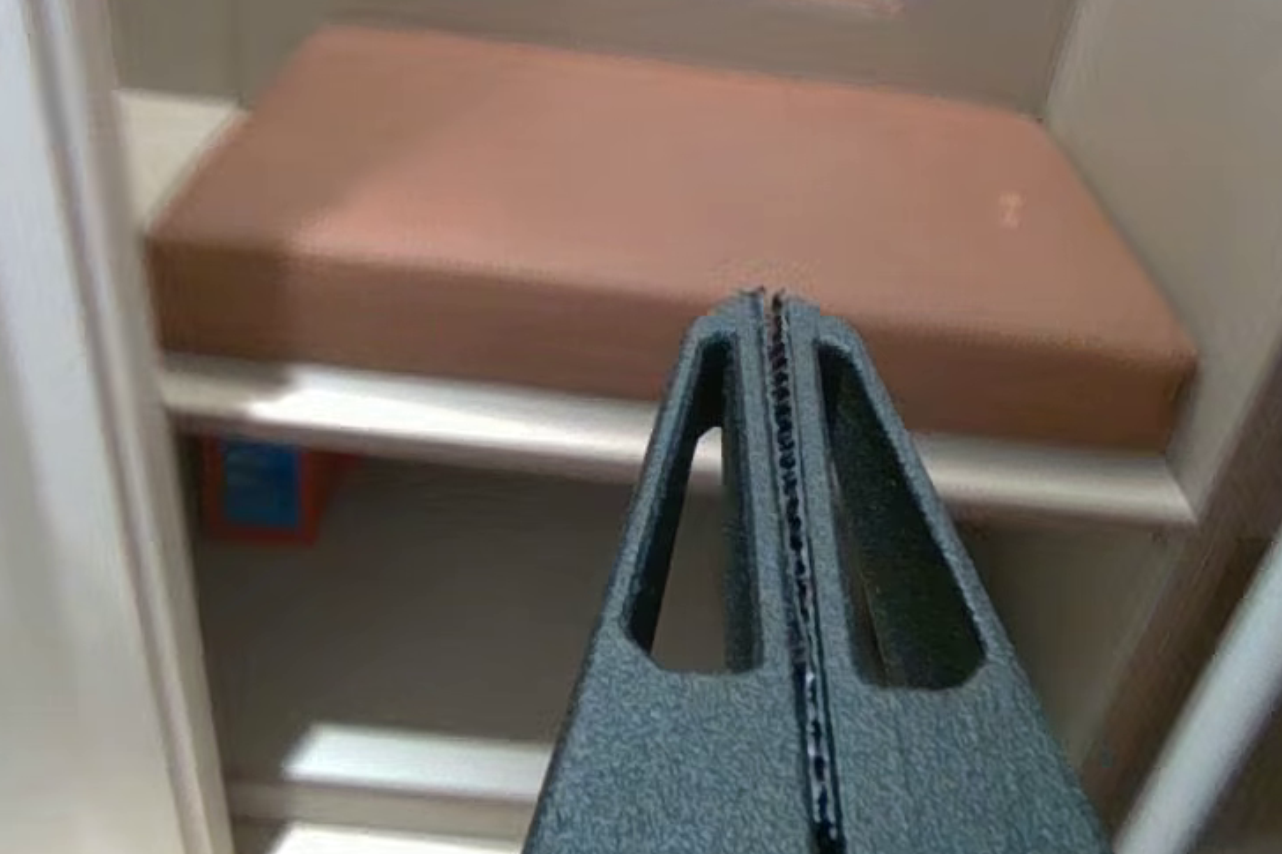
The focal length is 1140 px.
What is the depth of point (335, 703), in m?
0.962
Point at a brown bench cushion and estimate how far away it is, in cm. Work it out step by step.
Pixel: (482, 207)
Opposite edges: (189, 180), (1150, 280)
Span in the image = sqrt((1150 - 189)^2 + (280 - 180)^2) = 966 px
True span ≈ 67.3 cm
Depth = focal length * true span / span in the image = 1140 * 67.3 / 966 = 79.4 cm
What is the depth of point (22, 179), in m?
0.525
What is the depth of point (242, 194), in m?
0.744
